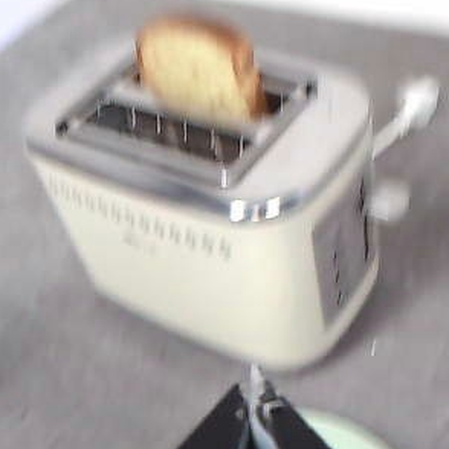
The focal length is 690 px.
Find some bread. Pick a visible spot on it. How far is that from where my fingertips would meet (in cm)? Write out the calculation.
Where the fingertips would meet: at (252, 401), depth ~ 13.4 cm
Bread: at (196, 63), depth ~ 49.3 cm
Ahead = object depth - fingertip depth = 49.3 - 13.4 = 35.9 cm
Right of the fingertips ~ -4.1 cm
Down from the fingertips ~ -17.3 cm
Distance = sqrt(ahead**2 + right**2 + down**2) = sqrt(35.9**2 + (-4.1)**2 + (-17.3)**2) = 40.1 cm
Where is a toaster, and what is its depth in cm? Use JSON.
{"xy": [229, 232], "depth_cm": 43.2}
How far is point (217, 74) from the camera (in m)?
0.49
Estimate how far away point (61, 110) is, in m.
0.52
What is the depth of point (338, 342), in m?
0.56
